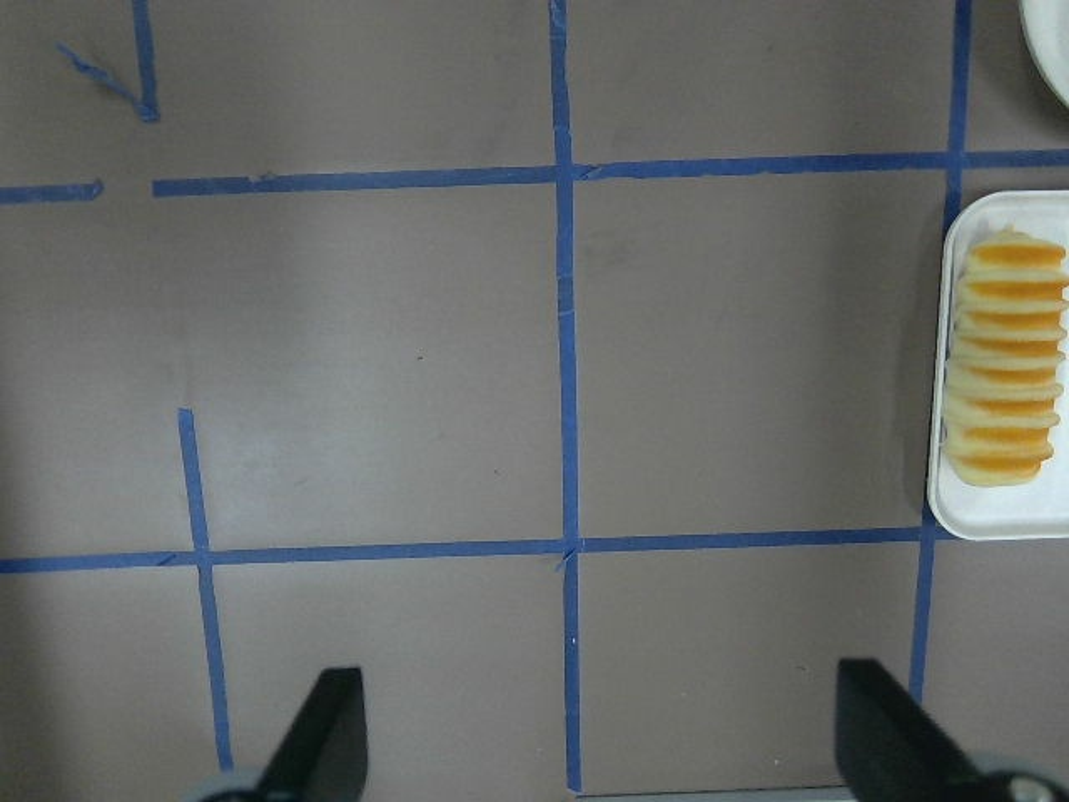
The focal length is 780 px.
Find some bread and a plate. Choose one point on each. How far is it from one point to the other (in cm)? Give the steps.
Bread: pixel (999, 393), depth ≈ 45.4 cm
Plate: pixel (1023, 510), depth ≈ 51.2 cm
Gap in the image plane ≈ 9.2 cm
Depth gap = 51.2 - 45.4 = 5.8 cm
Straight-line distance = √(gap in the image plane² + depth gap²) = √(9.2² + 5.8²) = 10.9 cm
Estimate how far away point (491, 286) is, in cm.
48.6
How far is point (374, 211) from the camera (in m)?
0.476
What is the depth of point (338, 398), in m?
0.499
